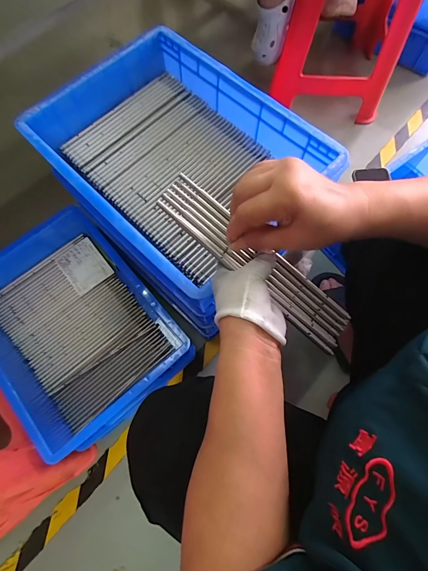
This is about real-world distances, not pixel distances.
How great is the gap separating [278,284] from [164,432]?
8.40 inches

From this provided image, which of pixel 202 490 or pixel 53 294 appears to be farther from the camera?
pixel 53 294

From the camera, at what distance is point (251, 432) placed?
0.239 metres

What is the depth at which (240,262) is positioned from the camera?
12.51 inches

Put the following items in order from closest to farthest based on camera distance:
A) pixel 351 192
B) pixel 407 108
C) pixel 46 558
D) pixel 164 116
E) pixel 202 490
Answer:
pixel 202 490 → pixel 351 192 → pixel 164 116 → pixel 46 558 → pixel 407 108

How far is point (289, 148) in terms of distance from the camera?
467 millimetres

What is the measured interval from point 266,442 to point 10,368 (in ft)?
1.780

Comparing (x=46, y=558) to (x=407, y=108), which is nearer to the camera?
(x=46, y=558)

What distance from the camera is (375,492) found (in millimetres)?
170

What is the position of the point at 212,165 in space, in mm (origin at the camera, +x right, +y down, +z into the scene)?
(-3, -204, 496)

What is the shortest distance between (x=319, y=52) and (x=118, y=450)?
144.2cm

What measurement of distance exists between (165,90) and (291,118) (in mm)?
252

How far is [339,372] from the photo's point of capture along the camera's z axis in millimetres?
698

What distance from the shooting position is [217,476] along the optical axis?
23.5 centimetres

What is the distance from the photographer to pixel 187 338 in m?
0.542

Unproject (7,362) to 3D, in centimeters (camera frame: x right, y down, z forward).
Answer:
(-40.2, 15.1, 57.0)

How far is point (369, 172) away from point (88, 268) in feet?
2.151

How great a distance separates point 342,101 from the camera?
977mm

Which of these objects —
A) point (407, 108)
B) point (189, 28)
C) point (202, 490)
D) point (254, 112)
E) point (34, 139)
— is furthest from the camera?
point (189, 28)

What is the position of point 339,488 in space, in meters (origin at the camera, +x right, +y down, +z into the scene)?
(0.084, 0.136, 0.196)

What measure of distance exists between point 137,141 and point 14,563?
88.0cm

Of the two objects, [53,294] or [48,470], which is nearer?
[48,470]

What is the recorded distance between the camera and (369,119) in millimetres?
955
